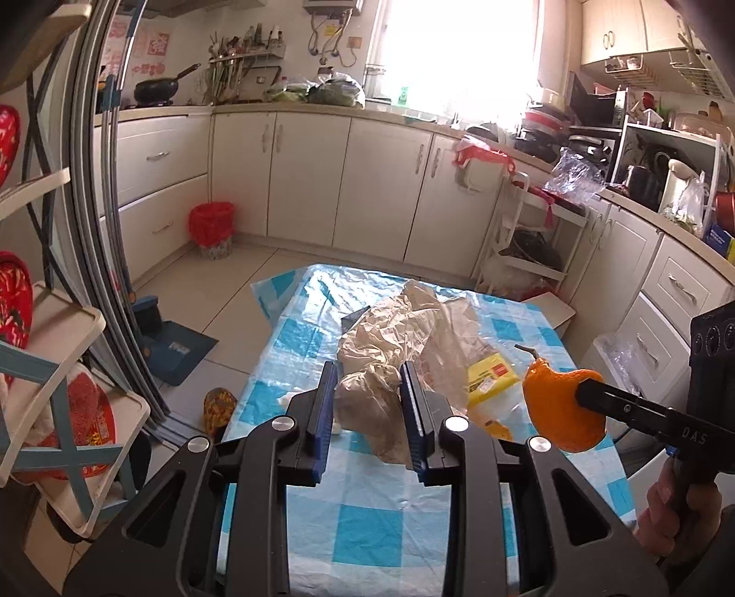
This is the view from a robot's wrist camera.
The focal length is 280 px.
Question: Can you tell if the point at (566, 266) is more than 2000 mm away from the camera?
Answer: Nope.

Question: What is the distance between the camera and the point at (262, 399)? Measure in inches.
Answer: 10.4 in.

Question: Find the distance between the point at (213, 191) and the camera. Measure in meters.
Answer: 1.294 m.

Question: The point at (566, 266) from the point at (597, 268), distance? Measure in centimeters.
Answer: 21.0 cm.

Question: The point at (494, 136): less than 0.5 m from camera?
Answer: Nope.

